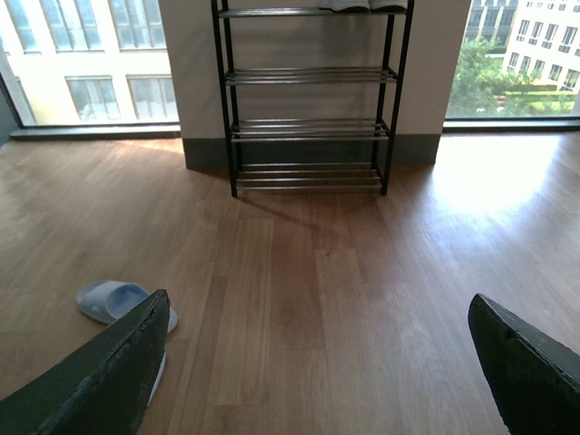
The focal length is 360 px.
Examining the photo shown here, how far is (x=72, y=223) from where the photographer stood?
3.403ft

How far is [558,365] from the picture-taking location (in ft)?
0.230

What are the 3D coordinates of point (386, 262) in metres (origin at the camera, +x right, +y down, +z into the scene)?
(0.237, 0.100, 0.889)

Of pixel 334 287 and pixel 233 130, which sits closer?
pixel 334 287

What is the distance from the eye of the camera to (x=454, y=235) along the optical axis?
0.983 metres

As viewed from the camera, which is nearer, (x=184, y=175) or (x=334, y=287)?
(x=334, y=287)

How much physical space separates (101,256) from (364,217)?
0.720 metres

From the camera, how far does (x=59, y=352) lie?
678mm

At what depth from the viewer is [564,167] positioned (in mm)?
1337

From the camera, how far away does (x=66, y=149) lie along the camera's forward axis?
150.9 centimetres

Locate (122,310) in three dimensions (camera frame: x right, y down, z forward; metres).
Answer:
(-0.336, 0.178, 0.720)

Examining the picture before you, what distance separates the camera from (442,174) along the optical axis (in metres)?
1.294

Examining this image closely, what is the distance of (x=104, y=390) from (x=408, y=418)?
0.622 m

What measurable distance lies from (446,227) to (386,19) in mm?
657

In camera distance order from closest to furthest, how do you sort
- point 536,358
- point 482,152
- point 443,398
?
point 536,358 → point 443,398 → point 482,152

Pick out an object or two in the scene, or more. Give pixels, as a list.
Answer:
- rack (308, 101)

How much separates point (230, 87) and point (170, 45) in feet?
0.728

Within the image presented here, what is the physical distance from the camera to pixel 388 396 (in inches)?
23.81
